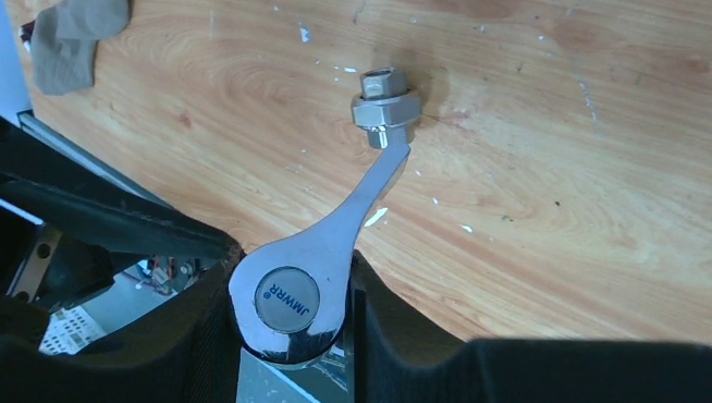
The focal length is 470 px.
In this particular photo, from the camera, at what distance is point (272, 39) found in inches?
12.87

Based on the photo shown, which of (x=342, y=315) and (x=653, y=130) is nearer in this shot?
(x=342, y=315)

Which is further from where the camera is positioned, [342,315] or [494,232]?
[494,232]

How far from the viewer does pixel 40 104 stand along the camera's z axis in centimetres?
59.6

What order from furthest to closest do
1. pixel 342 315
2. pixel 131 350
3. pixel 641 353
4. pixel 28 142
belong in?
pixel 28 142
pixel 342 315
pixel 131 350
pixel 641 353

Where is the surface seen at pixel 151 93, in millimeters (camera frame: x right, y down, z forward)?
(-199, -106, 438)

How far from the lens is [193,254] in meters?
0.162

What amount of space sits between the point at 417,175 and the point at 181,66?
23.5 centimetres

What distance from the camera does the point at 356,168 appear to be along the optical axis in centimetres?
33.2

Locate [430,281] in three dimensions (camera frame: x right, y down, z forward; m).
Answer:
(0.052, 0.056, 0.337)

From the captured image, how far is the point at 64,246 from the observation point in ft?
1.453

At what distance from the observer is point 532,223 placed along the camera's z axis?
276 mm

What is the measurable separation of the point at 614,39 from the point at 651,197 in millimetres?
78

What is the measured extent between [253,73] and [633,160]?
0.254 metres

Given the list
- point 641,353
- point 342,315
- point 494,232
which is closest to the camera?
point 641,353

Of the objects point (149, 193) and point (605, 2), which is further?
point (149, 193)

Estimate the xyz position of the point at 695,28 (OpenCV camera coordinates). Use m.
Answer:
(0.138, -0.071, 0.202)

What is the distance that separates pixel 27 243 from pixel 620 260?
28.0 centimetres

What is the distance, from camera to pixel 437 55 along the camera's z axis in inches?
10.48

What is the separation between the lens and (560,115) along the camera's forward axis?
24.4 cm

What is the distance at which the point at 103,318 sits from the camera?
71.6 centimetres

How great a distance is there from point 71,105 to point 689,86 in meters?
0.600

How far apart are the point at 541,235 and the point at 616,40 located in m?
0.109
